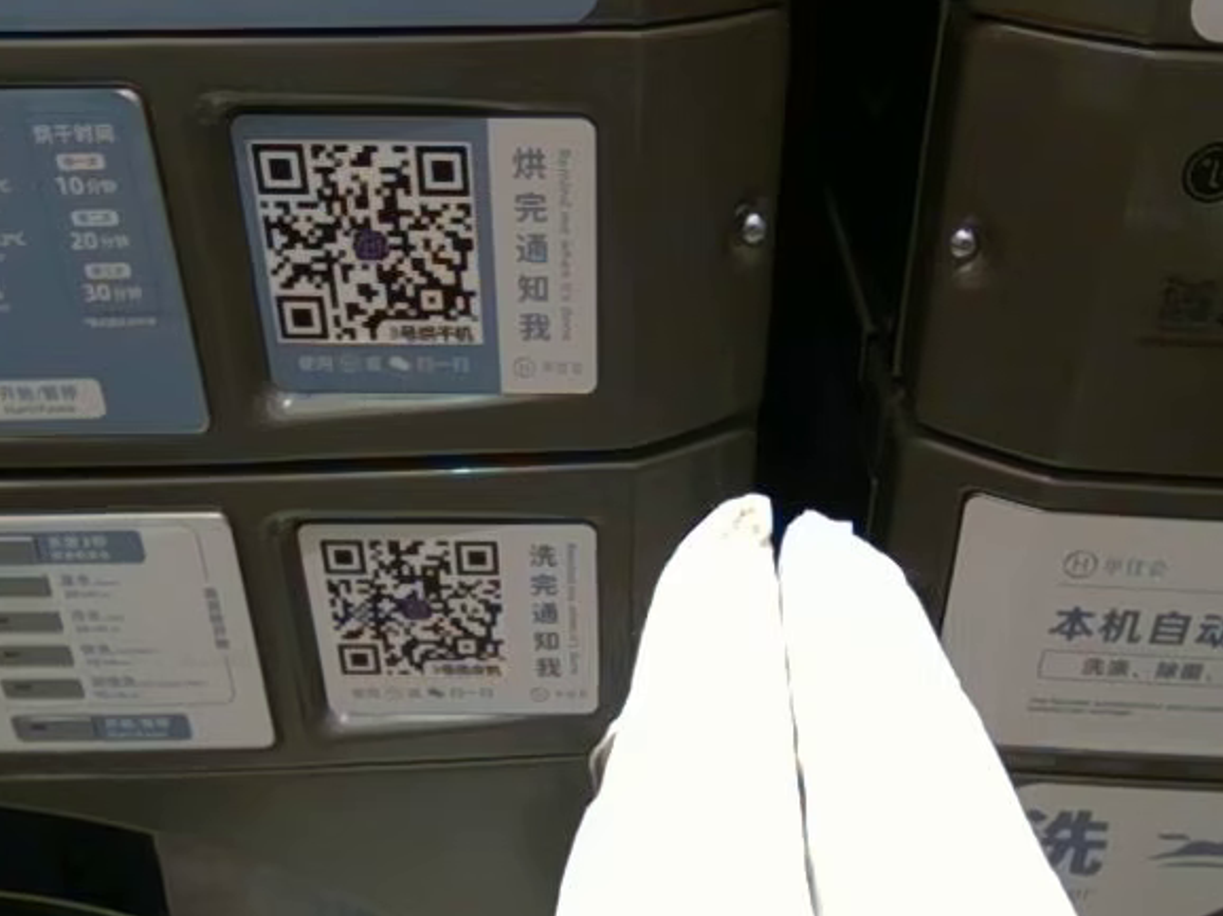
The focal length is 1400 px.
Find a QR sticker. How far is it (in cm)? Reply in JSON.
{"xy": [360, 197], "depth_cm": 38.8}
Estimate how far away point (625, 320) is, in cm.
41.9
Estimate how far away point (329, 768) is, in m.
0.53
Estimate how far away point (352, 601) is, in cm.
48.2
